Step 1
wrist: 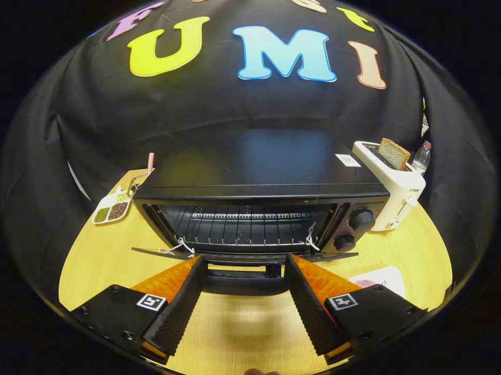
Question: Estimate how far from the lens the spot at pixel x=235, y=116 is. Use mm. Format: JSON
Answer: {"estimate_mm": 518}

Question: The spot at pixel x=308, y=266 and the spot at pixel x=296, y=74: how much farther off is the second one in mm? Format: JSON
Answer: {"estimate_mm": 314}

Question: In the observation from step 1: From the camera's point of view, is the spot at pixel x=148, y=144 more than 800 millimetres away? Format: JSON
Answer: {"estimate": false}

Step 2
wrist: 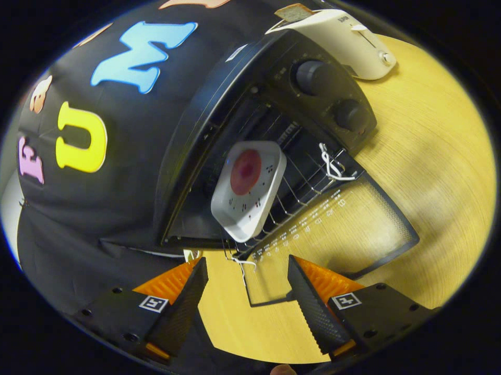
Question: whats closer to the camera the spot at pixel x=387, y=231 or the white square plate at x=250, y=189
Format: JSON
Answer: {"estimate": "spot at pixel x=387, y=231"}

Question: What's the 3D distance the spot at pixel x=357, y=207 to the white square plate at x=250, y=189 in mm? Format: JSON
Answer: {"estimate_mm": 148}

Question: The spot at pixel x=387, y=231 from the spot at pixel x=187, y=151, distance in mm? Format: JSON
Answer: {"estimate_mm": 211}

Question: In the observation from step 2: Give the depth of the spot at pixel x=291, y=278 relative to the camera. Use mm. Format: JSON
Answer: {"estimate_mm": 123}

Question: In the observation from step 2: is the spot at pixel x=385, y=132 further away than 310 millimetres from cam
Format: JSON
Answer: {"estimate": false}

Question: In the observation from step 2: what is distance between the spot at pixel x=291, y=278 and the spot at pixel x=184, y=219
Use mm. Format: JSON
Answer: {"estimate_mm": 203}

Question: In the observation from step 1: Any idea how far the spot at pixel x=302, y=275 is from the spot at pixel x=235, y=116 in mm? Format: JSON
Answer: {"estimate_mm": 550}

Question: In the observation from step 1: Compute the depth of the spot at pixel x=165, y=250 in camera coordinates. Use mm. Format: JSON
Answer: {"estimate_mm": 267}

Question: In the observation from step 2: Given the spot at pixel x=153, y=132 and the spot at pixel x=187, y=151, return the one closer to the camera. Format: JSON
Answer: {"estimate": "spot at pixel x=187, y=151"}

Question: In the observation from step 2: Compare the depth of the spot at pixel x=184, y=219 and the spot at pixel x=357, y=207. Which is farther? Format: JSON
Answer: {"estimate": "spot at pixel x=184, y=219"}

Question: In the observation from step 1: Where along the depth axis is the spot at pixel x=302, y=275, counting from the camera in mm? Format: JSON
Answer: {"estimate_mm": 99}

